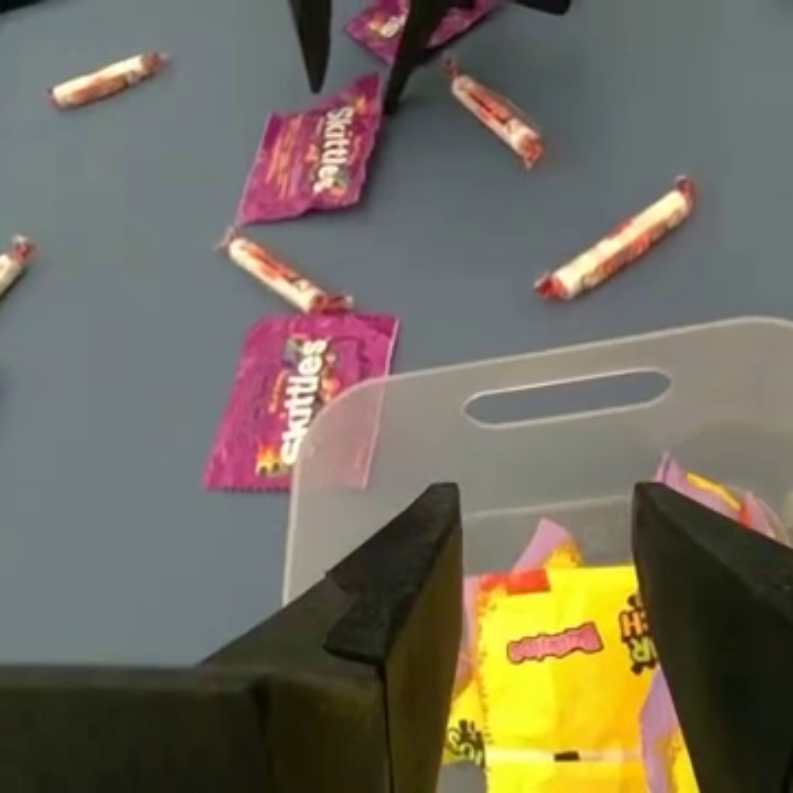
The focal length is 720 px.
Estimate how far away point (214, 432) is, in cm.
30.1
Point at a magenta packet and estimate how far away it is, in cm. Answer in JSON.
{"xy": [307, 177], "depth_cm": 36.0}
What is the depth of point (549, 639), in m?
0.182
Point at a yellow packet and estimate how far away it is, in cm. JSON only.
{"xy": [567, 657], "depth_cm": 17.9}
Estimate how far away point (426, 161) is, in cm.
35.1
